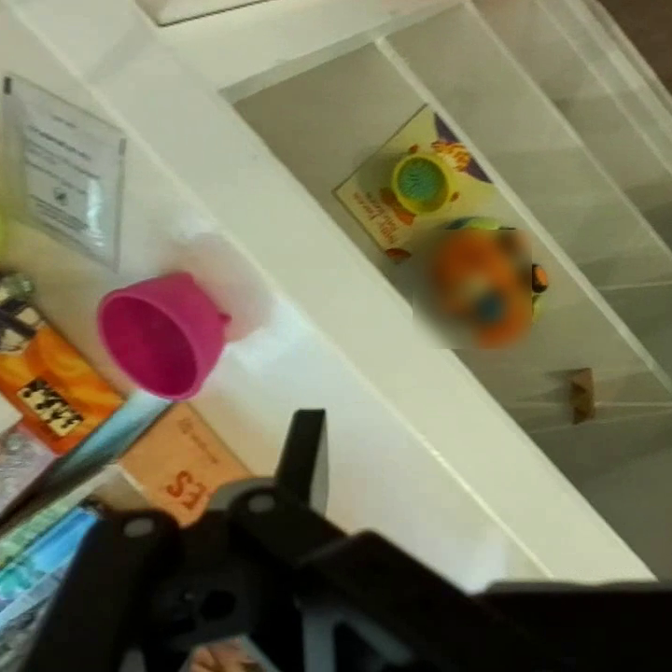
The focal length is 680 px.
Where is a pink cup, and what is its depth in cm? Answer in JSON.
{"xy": [163, 353], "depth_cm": 34.0}
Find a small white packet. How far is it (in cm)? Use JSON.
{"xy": [64, 146], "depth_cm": 31.4}
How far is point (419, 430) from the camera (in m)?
0.329
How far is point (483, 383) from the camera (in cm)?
76.7
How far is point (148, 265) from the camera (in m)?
0.337
